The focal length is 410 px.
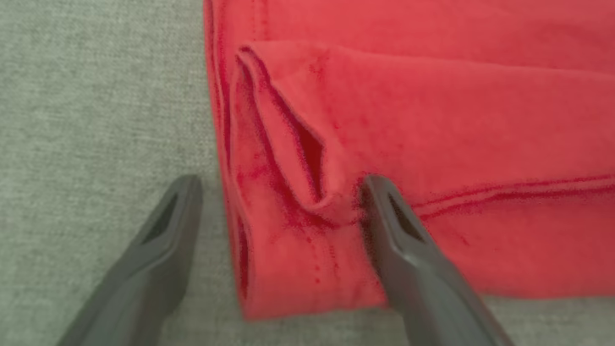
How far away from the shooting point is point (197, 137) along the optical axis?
10.2 centimetres

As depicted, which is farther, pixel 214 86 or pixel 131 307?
pixel 214 86

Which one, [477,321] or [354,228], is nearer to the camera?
[477,321]

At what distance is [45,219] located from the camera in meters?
0.086

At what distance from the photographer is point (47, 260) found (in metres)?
0.083

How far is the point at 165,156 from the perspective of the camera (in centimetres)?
9.8

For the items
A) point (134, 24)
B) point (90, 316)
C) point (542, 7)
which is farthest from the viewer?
point (542, 7)

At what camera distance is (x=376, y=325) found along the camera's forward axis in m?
0.092

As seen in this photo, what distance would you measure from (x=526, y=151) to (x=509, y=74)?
2.4 centimetres

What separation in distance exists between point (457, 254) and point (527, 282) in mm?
19

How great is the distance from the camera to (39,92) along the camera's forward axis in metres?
0.098

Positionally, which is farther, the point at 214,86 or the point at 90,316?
the point at 214,86

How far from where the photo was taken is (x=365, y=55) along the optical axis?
4.66 inches

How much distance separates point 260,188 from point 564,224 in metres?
0.081

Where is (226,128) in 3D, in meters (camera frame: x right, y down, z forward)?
(-0.021, -0.011, 0.103)

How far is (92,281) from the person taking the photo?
8.3cm

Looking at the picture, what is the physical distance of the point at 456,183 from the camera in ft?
0.362

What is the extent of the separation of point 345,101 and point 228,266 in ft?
0.177

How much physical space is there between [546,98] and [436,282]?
74 mm

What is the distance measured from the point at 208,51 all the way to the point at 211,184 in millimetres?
39

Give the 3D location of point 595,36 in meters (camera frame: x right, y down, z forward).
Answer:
(0.099, -0.047, 0.148)

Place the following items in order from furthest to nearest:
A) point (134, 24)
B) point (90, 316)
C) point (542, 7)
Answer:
point (542, 7) → point (134, 24) → point (90, 316)

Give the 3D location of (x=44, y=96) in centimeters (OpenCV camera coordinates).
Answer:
(-6.7, -2.0, 9.8)
